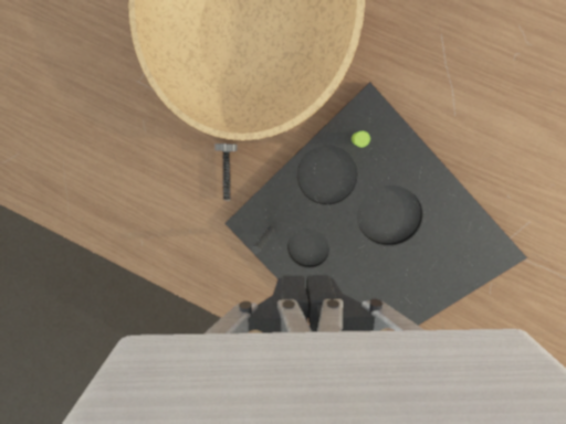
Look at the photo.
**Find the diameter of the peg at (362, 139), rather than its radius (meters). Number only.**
0.009

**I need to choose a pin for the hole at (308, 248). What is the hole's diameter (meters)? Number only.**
0.039

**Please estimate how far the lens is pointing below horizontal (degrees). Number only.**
72

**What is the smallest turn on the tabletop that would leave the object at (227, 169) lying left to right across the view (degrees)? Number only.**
88

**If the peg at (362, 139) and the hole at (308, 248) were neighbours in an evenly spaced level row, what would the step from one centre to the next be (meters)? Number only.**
0.105

